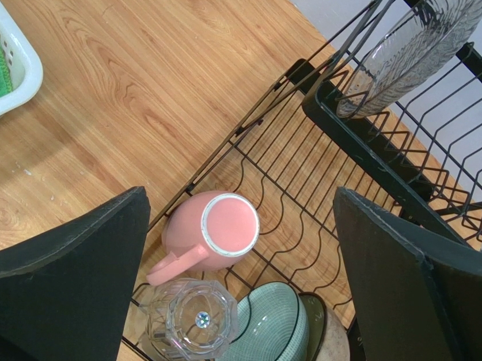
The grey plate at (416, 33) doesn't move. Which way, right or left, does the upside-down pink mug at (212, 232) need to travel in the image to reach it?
right
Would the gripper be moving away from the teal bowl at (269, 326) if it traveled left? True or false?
true
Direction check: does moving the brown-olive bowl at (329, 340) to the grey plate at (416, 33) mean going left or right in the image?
right
